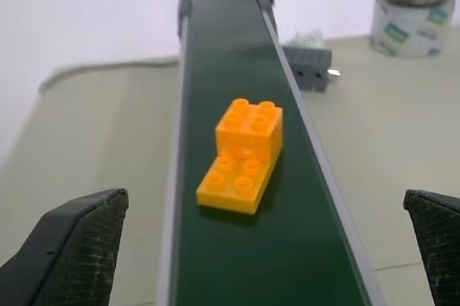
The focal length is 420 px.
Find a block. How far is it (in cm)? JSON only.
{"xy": [244, 154], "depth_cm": 20.5}
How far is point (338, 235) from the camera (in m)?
0.18
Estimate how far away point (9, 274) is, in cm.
6.3
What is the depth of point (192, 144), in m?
0.24
